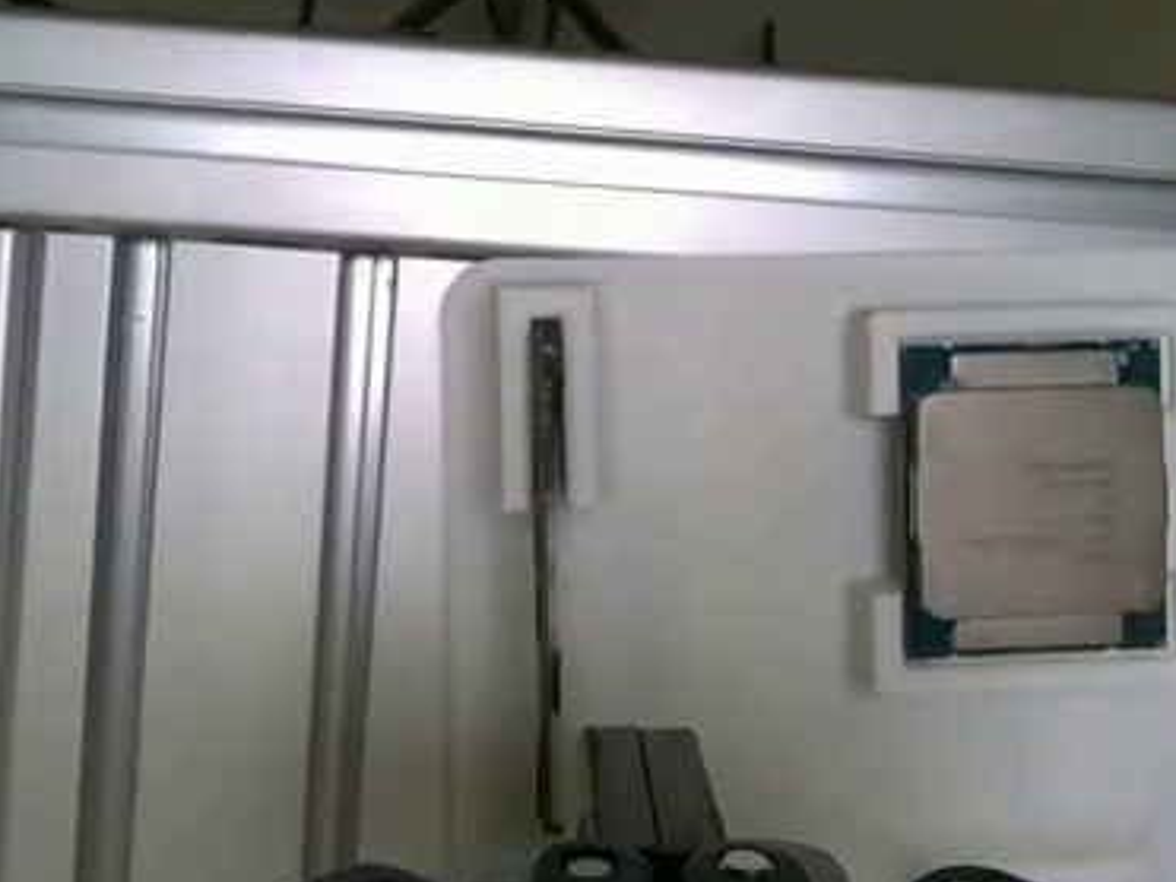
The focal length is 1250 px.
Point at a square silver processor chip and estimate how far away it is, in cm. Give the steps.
Position in the image: (1041, 477)
Endpoints: (1039, 388), (1039, 645)
Apparent size = 645 - 388 = 257 px
True size: about 4.3 cm
Distance from the camera = focal length * true size / apparent size = 1250 * 4.3 / 257 = 20.9 cm
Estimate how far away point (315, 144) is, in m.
0.223
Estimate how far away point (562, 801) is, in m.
0.212
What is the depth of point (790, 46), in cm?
108.5
